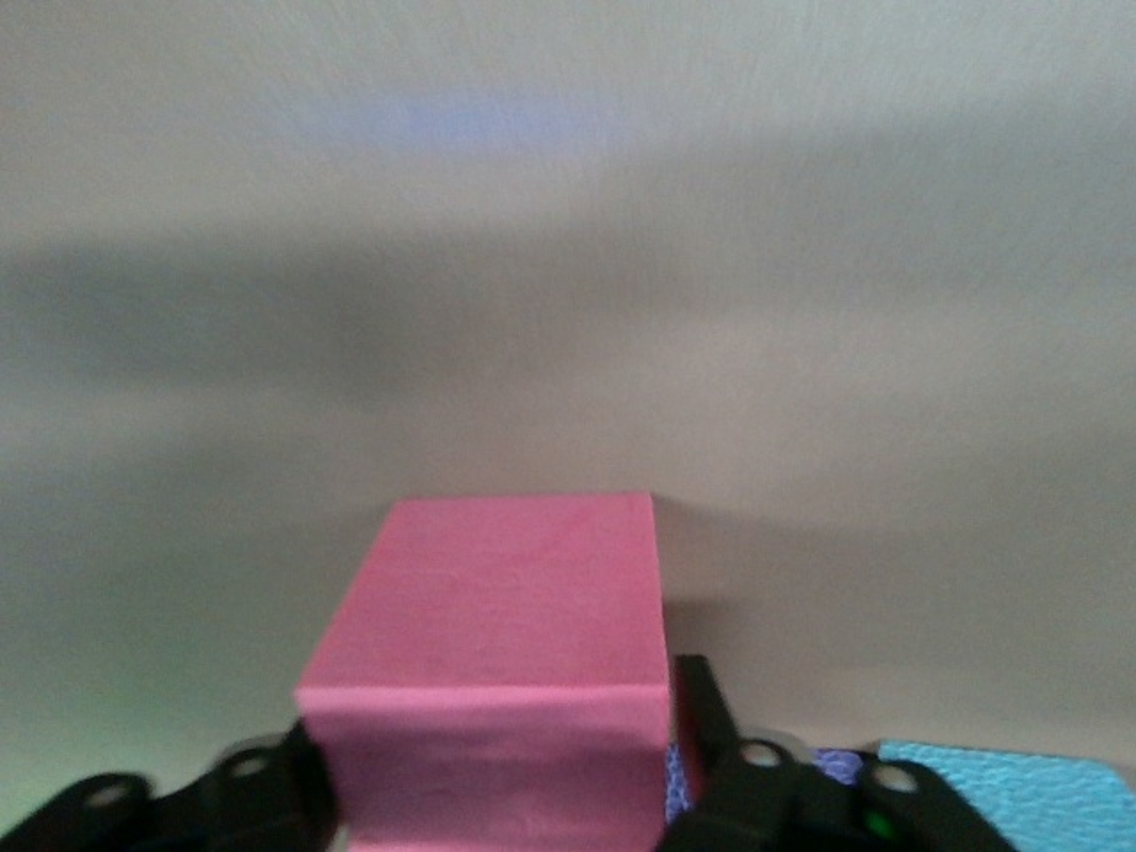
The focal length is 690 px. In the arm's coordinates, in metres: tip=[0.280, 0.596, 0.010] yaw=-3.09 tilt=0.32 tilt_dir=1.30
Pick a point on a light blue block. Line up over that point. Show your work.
Light blue block: pixel (1001, 780)
Where the gripper would land: (535, 635)
Gap right in the image ≈ 0.119 m
Gap up in the image ≈ -0.032 m
Image right, in the arm's axes = (cos(yaw), sin(yaw)) = (cos(-3.09), sin(-3.09)) = (-0.999, -0.052)
Image up, in the arm's axes = (-sin(yaw), cos(yaw)) = (0.052, -0.999)
Move = gap right × image right + gap up × image up = 0.119 × (-0.999, -0.052) + (-0.032) × (0.052, -0.999) = (-0.121, 0.026) m
New position = tip + move = (0.280, 0.596) + (-0.121, 0.026) = (0.159, 0.622) m
Distance to move = √((-0.121)² + 0.026²) = 0.124 m
Lined up already (within 0.02 m)? 0.124 ≥ 0.02, so no
